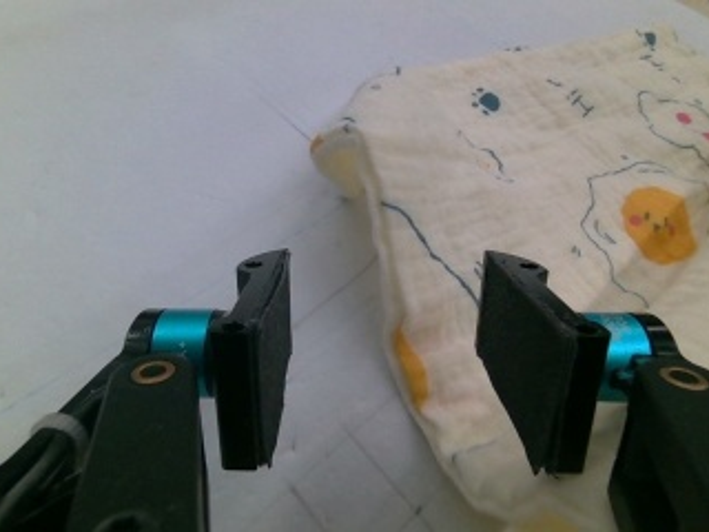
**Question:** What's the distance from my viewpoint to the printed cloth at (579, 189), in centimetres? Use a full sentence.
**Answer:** From the viewpoint of this photo, the printed cloth at (579, 189) is 19.7 cm away.

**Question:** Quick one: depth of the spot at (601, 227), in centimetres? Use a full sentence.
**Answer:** In this image, the depth of the spot at (601, 227) is roughly 18.7 cm.

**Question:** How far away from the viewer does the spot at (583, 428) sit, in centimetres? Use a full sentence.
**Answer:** From the viewpoint of this photo, the spot at (583, 428) is 7.5 cm away.

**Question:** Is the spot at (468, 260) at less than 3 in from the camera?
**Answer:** No.

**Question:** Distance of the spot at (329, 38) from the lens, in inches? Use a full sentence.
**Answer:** From where the picture was taken, the spot at (329, 38) is about 9.0 in away.

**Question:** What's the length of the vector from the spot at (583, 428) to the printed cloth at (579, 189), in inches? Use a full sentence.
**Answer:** The straight-line distance between the spot at (583, 428) and the printed cloth at (579, 189) is 5.7 in.

